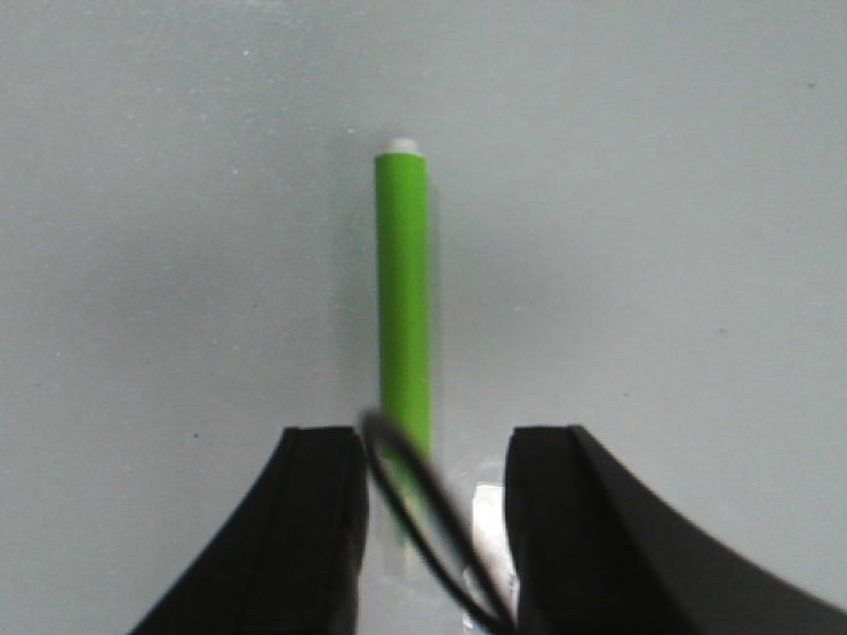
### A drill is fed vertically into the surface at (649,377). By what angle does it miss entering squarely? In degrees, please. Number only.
0

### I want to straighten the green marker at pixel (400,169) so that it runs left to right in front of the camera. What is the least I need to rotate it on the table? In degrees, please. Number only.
89

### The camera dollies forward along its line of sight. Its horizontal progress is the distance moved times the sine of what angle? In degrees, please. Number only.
0

